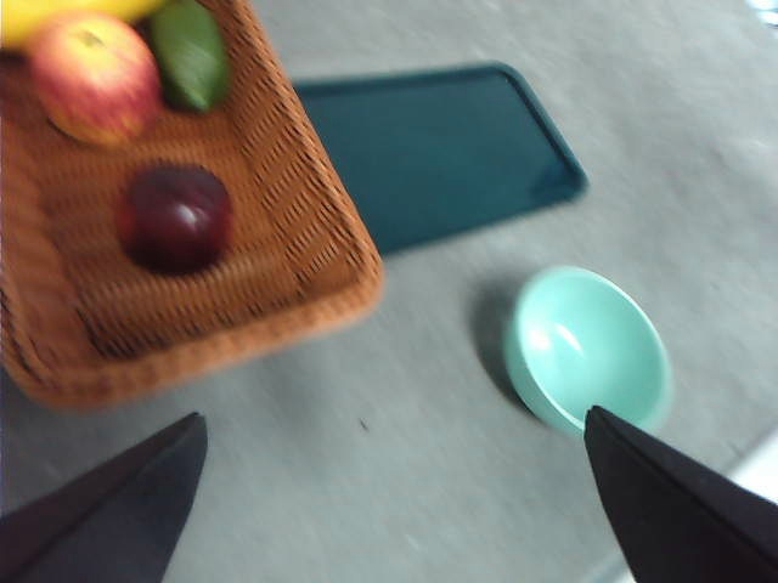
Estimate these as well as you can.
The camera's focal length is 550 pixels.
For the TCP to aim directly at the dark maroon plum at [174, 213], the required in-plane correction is 122 millimeters to the left and 6 millimeters up.
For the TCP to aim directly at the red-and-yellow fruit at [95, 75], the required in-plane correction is 171 millimeters to the left and 76 millimeters up.
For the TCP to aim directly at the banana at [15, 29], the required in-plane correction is 224 millimeters to the left and 103 millimeters up.
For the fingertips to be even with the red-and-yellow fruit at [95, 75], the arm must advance 229 millimeters.
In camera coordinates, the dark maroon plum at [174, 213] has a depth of 299 millimeters.
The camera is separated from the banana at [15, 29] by 320 millimeters.
